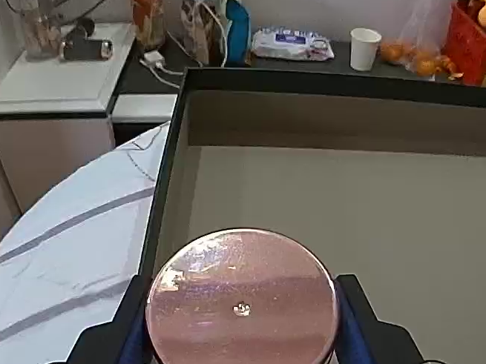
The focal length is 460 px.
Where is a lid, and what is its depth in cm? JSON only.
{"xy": [240, 308], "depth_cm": 10.4}
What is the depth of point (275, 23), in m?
1.138
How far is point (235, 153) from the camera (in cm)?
33.6
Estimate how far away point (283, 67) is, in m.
1.054
